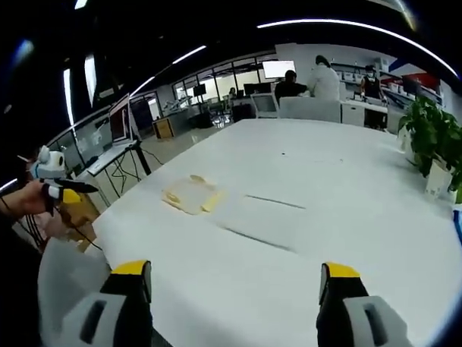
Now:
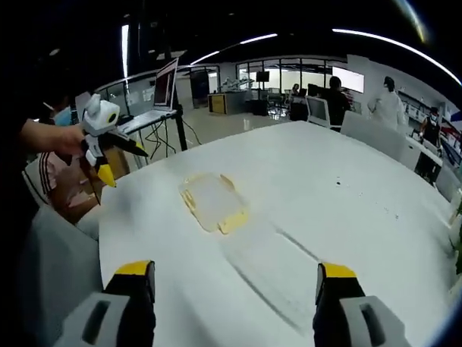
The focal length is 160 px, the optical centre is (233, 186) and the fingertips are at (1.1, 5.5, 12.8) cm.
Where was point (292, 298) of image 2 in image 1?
[278, 232]
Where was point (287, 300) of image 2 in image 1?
[275, 234]
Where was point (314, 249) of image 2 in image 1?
[283, 198]
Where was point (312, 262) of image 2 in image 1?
[285, 206]
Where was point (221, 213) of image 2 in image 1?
[201, 199]
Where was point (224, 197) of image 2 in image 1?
[198, 189]
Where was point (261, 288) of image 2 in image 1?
[251, 234]
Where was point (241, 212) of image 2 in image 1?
[215, 194]
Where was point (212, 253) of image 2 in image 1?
[203, 226]
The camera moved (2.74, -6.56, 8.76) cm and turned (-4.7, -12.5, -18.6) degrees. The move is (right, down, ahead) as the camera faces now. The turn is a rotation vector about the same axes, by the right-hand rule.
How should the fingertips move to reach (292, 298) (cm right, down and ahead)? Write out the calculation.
Match in image 1: (278, 232)
Lens distortion: too large to triangulate
Estimated depth ≈ 17.5 cm
Right of the camera ≈ 8.3 cm
Down from the camera ≈ 15.7 cm
Offset = (right, down, depth) - fingertips = (8.3, 15.7, 17.5) - (1.1, 5.5, 12.8) = (7.2, 10.2, 4.7) cm
Between the fingers? no
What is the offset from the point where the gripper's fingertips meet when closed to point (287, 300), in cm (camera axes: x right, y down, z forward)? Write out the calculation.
Match in image 1: (275, 234)
Lens distortion: too large to triangulate
Estimated depth ≈ 17.3 cm
Right of the camera ≈ 7.6 cm
Down from the camera ≈ 15.9 cm
Offset = (right, down, depth) - fingertips = (7.6, 15.9, 17.3) - (1.1, 5.5, 12.8) = (6.5, 10.4, 4.5) cm
Between the fingers? no
